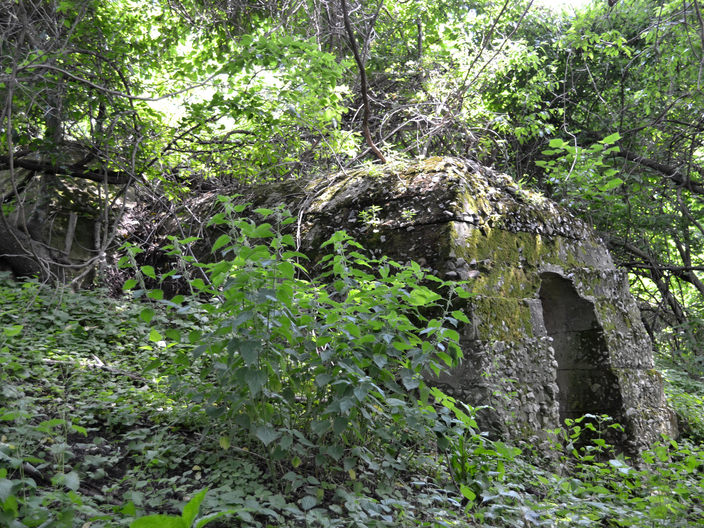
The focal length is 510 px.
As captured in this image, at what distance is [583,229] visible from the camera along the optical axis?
5.02m

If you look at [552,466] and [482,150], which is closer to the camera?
[552,466]

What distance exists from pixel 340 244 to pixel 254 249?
0.56 meters

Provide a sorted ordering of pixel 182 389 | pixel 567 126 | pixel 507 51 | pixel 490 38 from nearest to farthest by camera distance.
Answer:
pixel 182 389
pixel 490 38
pixel 507 51
pixel 567 126

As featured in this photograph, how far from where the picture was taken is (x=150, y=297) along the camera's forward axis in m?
2.23

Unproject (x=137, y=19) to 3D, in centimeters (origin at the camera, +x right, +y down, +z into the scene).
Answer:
(-233, -266, 559)

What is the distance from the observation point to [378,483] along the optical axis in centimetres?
248

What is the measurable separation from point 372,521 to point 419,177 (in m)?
2.78

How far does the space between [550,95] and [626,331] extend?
4.54 m

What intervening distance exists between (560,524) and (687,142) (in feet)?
21.8

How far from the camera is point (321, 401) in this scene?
2565 mm

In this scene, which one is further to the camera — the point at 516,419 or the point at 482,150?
the point at 482,150

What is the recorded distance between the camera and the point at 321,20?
631 centimetres

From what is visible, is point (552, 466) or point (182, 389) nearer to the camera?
point (182, 389)

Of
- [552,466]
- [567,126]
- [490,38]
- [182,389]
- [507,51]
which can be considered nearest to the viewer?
[182,389]

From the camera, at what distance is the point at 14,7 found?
5.34 m

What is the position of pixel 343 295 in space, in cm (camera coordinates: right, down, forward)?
(-6, 23, 368)

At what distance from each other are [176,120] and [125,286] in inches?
161

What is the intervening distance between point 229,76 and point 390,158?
1.66 meters

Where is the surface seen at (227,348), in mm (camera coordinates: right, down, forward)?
(-521, 354, 2159)

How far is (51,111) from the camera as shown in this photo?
5327 mm

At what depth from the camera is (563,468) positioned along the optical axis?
3477 millimetres

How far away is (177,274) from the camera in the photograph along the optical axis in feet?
17.6
